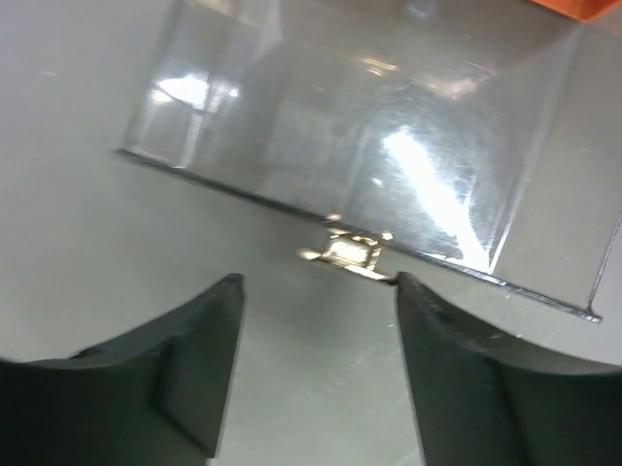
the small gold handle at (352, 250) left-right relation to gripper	right
